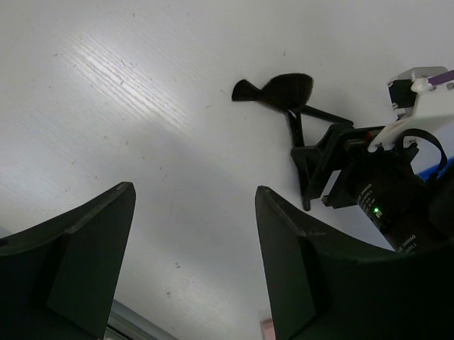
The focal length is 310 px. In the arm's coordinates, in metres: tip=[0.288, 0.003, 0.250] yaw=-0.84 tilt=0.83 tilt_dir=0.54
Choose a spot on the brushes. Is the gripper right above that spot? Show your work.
Brushes: at (283, 90)
Going straight down, the gripper lands at: (163, 155)
Gap right in the picture: about 0.144 m
Gap up in the picture: about 0.082 m
Picture right, in the arm's axes = (cos(yaw), sin(yaw)) = (cos(-0.84), sin(-0.84)) = (0.667, -0.745)
Picture up, in the arm's axes = (-sin(yaw), cos(yaw)) = (0.745, 0.667)
Move = gap right * picture right + gap up * picture up = 0.144 * (0.667, -0.745) + 0.082 * (0.745, 0.667) = (0.157, -0.053) m
New position = tip + move = (0.288, 0.003) + (0.157, -0.053) = (0.445, -0.050) m
Distance to move = sqrt(0.157^2 + (-0.053)^2) = 0.166 m
Lined up (within 0.02 m)? 0.166 >= 0.02, so no
